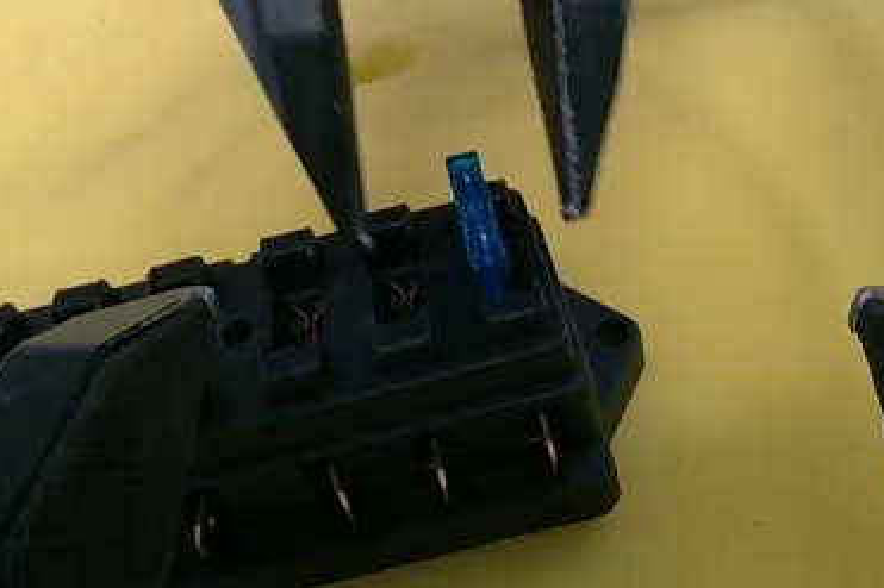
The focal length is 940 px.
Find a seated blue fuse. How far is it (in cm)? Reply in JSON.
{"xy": [472, 194], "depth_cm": 12.6}
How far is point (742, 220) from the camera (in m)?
0.17
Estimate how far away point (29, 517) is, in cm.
6.2
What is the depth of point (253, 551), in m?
0.13
